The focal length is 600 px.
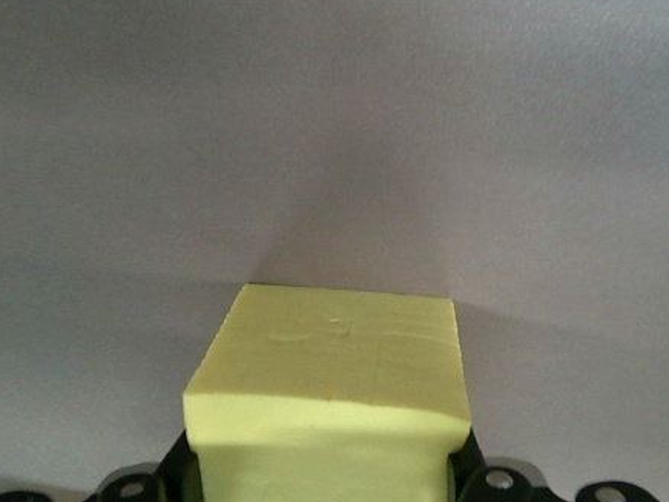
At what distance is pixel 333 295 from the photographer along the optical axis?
0.568 feet

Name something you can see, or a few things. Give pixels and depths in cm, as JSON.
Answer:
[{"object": "yellow block", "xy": [332, 421], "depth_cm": 12.8}]

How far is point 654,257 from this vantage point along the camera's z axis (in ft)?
0.529

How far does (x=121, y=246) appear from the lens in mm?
180

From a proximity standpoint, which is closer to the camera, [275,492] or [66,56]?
[275,492]

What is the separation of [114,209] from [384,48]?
9.0 centimetres

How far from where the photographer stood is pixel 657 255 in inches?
6.34

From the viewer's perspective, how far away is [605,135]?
0.492 ft

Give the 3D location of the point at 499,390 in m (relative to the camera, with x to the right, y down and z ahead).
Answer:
(0.051, 0.043, 0.184)

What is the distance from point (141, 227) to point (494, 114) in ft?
0.345

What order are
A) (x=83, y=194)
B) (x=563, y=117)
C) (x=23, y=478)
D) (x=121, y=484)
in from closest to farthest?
1. (x=121, y=484)
2. (x=563, y=117)
3. (x=83, y=194)
4. (x=23, y=478)

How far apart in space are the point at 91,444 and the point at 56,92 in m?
0.119

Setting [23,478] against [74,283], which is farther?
[23,478]

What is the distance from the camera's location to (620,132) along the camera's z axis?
149mm

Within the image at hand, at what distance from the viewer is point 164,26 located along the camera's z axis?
15.3 cm

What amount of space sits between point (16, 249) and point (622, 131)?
17.8 centimetres

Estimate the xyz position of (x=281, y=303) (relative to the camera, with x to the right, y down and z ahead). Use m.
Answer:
(-0.014, 0.014, 0.166)

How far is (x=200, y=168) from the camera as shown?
0.167 meters
